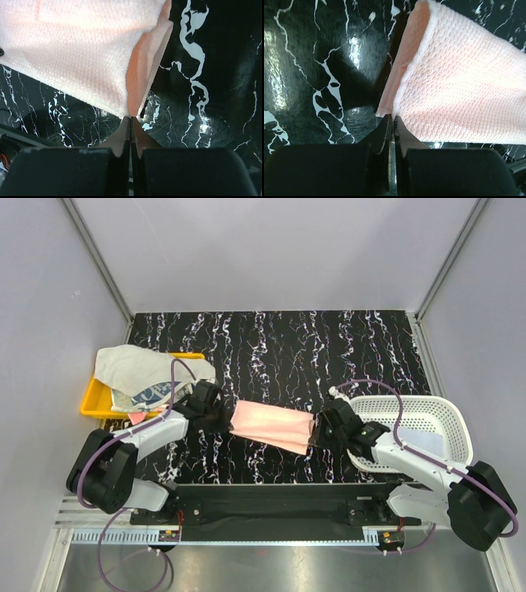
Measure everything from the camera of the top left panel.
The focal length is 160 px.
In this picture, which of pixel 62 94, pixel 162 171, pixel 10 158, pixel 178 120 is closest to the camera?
pixel 162 171

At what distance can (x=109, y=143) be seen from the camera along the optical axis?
0.279 ft

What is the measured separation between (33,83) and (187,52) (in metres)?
0.26

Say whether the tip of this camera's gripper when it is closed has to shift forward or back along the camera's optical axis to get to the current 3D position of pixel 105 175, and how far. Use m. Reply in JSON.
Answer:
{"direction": "back", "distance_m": 0.115}

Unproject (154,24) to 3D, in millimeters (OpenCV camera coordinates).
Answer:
(20, -68, 144)

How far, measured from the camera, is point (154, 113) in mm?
194

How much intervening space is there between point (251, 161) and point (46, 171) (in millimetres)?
197

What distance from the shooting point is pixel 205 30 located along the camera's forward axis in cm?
14.5

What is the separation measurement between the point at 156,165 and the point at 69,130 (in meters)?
0.27

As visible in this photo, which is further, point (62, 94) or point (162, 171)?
point (62, 94)

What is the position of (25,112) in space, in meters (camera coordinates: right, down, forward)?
(-0.212, 0.025, 0.316)

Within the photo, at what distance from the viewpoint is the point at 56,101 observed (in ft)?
0.87

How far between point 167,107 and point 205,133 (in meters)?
0.05

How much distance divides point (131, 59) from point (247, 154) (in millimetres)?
153

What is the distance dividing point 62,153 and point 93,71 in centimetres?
13.9

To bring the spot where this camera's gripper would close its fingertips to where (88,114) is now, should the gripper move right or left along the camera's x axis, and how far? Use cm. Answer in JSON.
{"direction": "left", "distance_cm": 6.6}

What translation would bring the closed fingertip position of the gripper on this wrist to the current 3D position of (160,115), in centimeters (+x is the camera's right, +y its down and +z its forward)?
(3.5, -0.1, 4.2)

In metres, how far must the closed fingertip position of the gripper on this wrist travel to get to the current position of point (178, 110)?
0.06

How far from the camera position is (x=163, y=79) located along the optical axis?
0.18 metres

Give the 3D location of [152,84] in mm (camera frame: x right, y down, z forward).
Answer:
(23, -17, 183)

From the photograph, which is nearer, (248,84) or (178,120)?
(248,84)

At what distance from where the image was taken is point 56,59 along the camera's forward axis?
18.7cm

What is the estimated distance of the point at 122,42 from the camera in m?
0.15

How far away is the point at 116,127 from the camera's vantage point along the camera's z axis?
0.23 meters

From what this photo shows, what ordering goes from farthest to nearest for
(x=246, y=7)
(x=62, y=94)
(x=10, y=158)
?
(x=10, y=158) → (x=62, y=94) → (x=246, y=7)

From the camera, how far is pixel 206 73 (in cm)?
15.5
